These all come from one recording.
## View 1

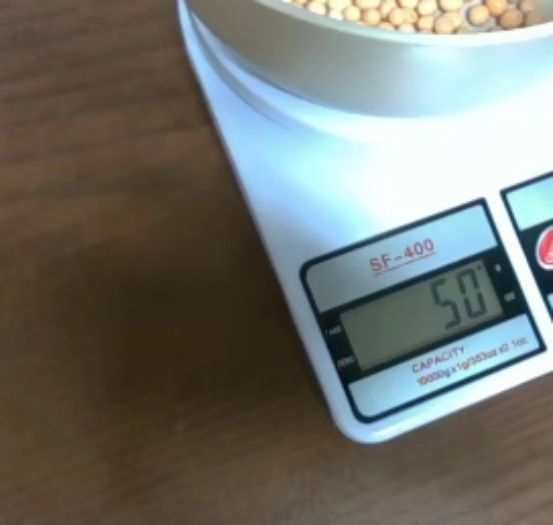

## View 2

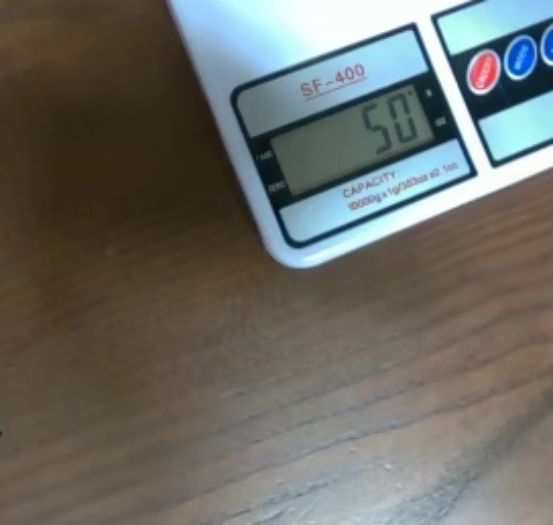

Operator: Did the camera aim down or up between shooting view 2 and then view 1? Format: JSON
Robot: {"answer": "up"}
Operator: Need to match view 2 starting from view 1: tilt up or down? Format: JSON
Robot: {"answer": "down"}
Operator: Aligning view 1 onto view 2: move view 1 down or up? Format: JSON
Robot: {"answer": "up"}
